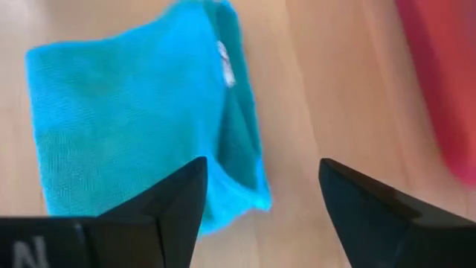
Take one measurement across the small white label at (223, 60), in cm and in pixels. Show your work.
True size ≈ 3.0 cm
Edges: (218, 41), (232, 86)
Size in the image = √((232 - 218)² + (86 - 41)²) = 47 px
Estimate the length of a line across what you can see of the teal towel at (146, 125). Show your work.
True size ≈ 14.3 cm
Edges: (36, 145), (253, 106)
Size in the image = √((253 - 36)² + (145 - 106)²) = 220 px
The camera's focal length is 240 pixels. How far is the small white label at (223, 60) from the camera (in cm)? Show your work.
Distance from the camera = focal length × true size / size in the image = 240 × 3.0 / 47 = 15.3 cm
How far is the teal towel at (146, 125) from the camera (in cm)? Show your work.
Distance from the camera = focal length × true size / size in the image = 240 × 14.3 / 220 = 15.6 cm
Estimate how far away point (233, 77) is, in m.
0.16
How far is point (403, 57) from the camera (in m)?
0.15
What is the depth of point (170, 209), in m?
0.07
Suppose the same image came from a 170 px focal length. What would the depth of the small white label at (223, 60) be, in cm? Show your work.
Distance from the camera = focal length × true size / size in the image = 170 × 3.0 / 47 = 10.9 cm
